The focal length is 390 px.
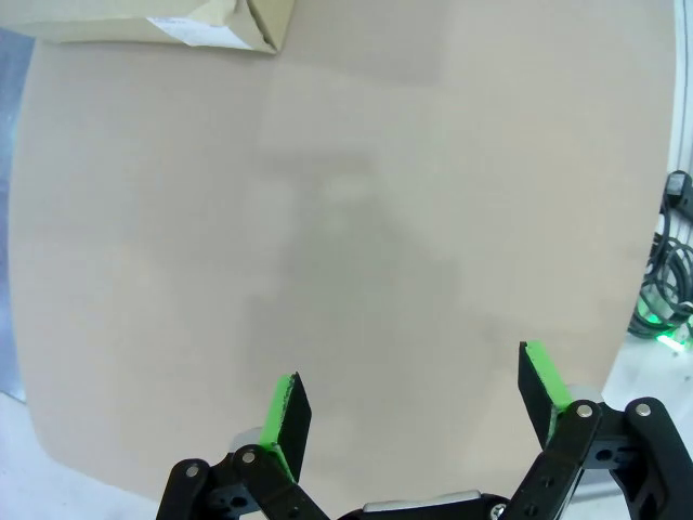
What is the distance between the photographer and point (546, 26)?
24.7cm

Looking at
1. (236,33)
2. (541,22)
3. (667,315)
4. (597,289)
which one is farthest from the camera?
(667,315)

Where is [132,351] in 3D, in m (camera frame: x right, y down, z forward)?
(-0.186, 0.073, 0.300)

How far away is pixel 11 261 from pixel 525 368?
16.33 inches

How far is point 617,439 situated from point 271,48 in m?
0.276

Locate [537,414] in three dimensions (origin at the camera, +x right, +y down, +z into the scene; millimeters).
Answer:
(59, 46, 106)

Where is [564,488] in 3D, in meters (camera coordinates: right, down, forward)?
(0.044, 0.045, 0.063)

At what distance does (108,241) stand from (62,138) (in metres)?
0.101

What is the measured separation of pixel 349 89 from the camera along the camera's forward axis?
25.9cm

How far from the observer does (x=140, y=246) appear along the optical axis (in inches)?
11.01

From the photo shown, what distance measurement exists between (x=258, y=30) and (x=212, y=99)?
82 millimetres

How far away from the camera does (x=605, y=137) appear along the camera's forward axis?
271 millimetres

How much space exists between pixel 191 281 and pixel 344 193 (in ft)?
0.444

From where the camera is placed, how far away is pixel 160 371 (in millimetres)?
305

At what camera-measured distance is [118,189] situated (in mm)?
268

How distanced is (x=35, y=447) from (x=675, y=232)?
2.981 ft

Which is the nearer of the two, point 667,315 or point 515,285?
point 515,285

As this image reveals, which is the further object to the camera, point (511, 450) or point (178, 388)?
point (511, 450)

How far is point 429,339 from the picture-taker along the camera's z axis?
1.005ft

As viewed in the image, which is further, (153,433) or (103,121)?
(153,433)

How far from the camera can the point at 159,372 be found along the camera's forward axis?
0.305 m

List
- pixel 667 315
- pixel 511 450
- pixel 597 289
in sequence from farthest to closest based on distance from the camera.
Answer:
pixel 667 315
pixel 511 450
pixel 597 289

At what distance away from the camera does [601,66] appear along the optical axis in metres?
0.256
